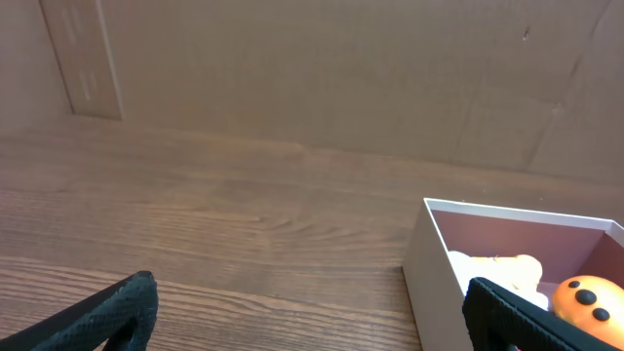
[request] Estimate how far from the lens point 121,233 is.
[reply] 0.354 meters.
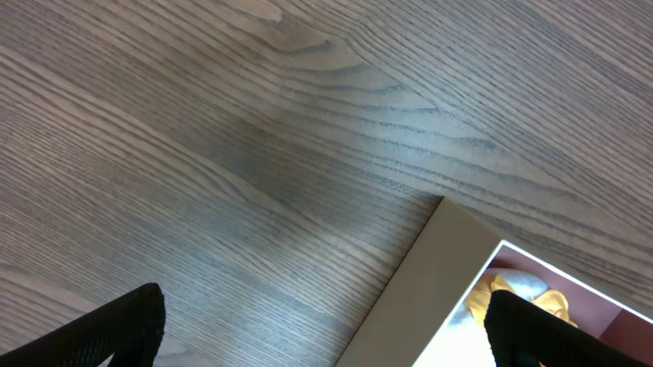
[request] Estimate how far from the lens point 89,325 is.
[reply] 0.068 meters.
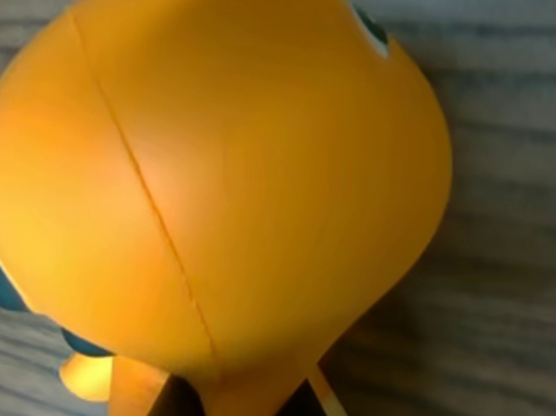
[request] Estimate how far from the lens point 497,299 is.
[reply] 0.119 meters.
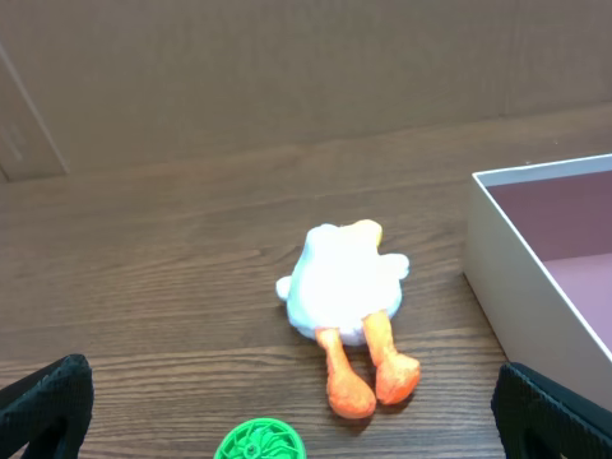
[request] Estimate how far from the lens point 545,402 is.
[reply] 0.077 meters.
